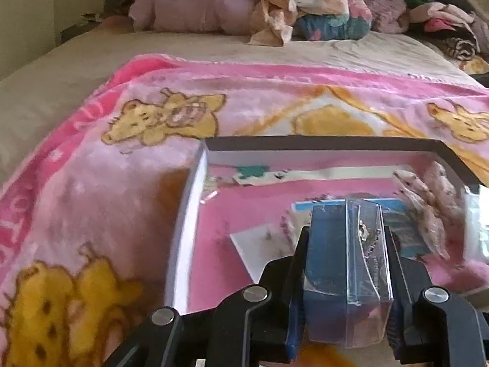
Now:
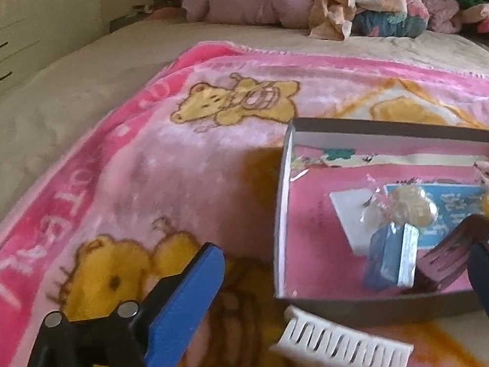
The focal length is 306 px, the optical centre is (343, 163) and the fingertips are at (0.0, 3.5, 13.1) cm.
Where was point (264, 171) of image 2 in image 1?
[175, 194]
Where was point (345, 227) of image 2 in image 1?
[249, 249]
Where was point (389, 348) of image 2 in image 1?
out of view
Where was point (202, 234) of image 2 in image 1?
[118, 259]
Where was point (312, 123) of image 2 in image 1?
[225, 142]
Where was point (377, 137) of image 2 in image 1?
[292, 152]
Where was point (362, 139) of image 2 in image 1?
[276, 155]
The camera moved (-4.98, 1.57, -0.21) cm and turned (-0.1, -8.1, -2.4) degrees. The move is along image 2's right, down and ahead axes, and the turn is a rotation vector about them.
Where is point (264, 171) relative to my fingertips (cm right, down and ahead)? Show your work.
Same point in image 1: (175, 194)
Lens distortion: too large to triangulate
Depth by eye ≈ 30.5 cm
Right of the camera ≈ -8.0 cm
Down from the camera ≈ 0.9 cm
From the fingertips = (right, down, depth) − fingertips = (-8.0, 0.9, 30.5) − (0.0, 3.5, 13.1) = (-8.0, -2.6, 17.4) cm
Between the fingers? no
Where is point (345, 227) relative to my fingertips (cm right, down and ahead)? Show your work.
Same point in image 1: (249, 249)
Lens distortion: too large to triangulate
Depth by eye ≈ 23.3 cm
Right of the camera = (x − centre x) × depth ÷ focal length = (345 − 343) × 23.3 ÷ 306 = 0.2 cm
Down from the camera = (y − centre y) × depth ÷ focal length = (227 − 163) × 23.3 ÷ 306 = 4.9 cm
From the fingertips = (right, down, depth) − fingertips = (0.2, 4.9, 23.3) − (0.0, 3.5, 13.1) = (0.2, 1.4, 10.2) cm
Between the fingers? no
